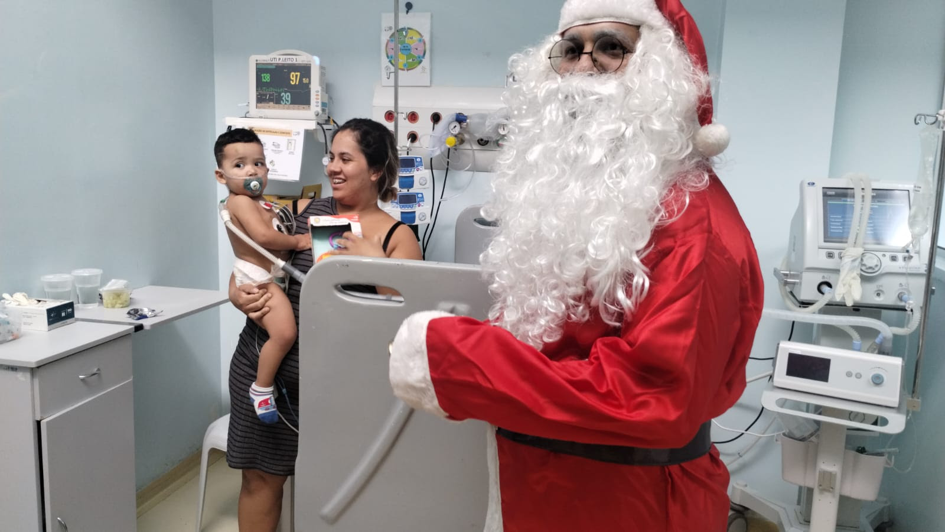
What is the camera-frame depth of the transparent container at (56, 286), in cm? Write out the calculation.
Edge pixels: (41, 286), (73, 286)
Actual size parallel to the image plane ≈ 10.7 cm
Size in pixels = 73 - 41 = 32 px
Focal length ≈ 630 px
Distance = focal length × actual size / size in pixels = 630 × 10.7 / 32 = 210.7 cm
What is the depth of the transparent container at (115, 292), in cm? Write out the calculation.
Edge pixels: (100, 293), (131, 293)
Actual size parallel to the image plane ≈ 10.9 cm
Size in pixels = 131 - 100 = 31 px
Distance = focal length × actual size / size in pixels = 630 × 10.9 / 31 = 221.5 cm
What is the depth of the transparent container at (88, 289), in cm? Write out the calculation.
Edge pixels: (86, 268), (86, 305)
Actual size parallel to the image plane ≈ 13.0 cm
Size in pixels = 305 - 268 = 37 px
Distance = focal length × actual size / size in pixels = 630 × 13.0 / 37 = 221.4 cm
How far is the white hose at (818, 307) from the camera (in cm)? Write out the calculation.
Edge pixels: (778, 284), (859, 334)
Actual size parallel to the image plane ≈ 31.6 cm
Size in pixels = √((859 - 778)² + (334 - 284)²) = 95 px
Distance = focal length × actual size / size in pixels = 630 × 31.6 / 95 = 209.6 cm
